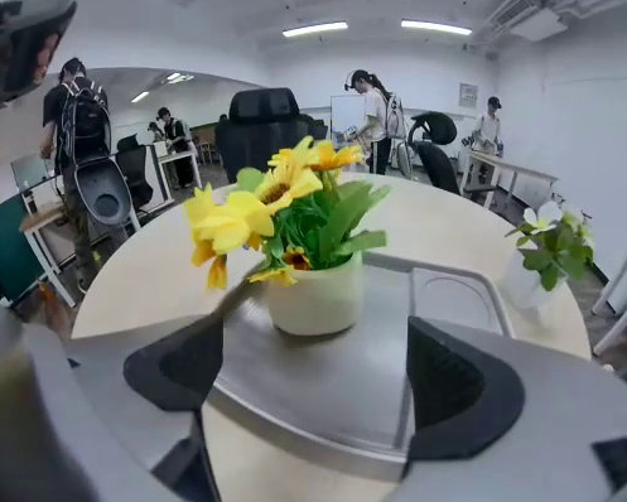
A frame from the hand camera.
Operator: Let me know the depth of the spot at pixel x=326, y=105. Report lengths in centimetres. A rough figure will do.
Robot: The spot at pixel x=326, y=105 sits about 408 centimetres away.
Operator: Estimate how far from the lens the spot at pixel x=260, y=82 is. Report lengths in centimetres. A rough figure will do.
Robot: 376 centimetres.
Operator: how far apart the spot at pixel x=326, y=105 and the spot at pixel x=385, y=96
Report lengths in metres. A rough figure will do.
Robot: I get 3.51 metres.
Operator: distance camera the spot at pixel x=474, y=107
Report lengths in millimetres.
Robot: Somewhere near 2977 millimetres.
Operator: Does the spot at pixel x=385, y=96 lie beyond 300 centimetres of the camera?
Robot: no
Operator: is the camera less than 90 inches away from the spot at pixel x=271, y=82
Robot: no
